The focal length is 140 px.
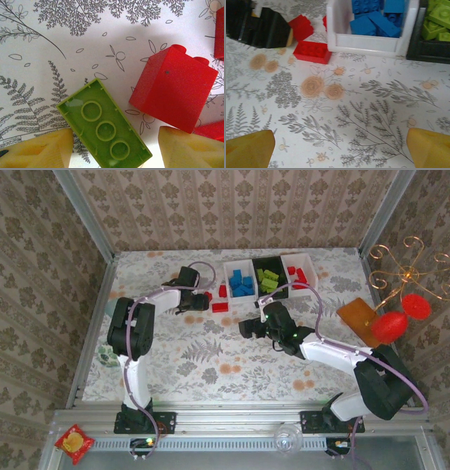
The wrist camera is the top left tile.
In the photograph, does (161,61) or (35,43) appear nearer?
(161,61)

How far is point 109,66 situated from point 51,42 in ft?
0.14

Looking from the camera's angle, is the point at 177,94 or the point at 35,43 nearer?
the point at 177,94

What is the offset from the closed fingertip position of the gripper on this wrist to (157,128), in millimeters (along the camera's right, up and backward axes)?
(32, 0, -11)

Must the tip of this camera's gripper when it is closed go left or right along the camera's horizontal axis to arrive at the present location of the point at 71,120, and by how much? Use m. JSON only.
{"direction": "left", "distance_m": 0.028}

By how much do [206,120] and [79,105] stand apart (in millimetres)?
100

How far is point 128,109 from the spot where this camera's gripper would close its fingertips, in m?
0.02

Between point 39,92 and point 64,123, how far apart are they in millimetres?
28

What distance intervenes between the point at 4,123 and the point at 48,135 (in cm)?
4.0

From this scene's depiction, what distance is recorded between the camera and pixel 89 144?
0.09m

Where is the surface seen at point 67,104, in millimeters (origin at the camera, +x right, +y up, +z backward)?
(-29, -13, -87)

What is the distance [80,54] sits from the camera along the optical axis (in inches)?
3.85

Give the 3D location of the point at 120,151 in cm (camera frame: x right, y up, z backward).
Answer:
(0.5, -4.5, -9.0)

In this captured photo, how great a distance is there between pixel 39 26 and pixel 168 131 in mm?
110

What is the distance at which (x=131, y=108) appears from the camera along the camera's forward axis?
0.10 metres

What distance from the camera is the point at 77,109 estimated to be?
87 mm

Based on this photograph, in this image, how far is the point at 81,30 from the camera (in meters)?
0.10

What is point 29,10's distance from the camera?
94 millimetres

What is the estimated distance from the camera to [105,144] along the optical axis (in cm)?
9.0

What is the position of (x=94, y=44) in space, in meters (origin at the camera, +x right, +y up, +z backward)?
(-0.013, 0.029, -0.099)

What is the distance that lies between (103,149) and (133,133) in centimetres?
2.2

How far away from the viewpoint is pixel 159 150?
0.344 ft

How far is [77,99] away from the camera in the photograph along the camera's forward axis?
87 millimetres
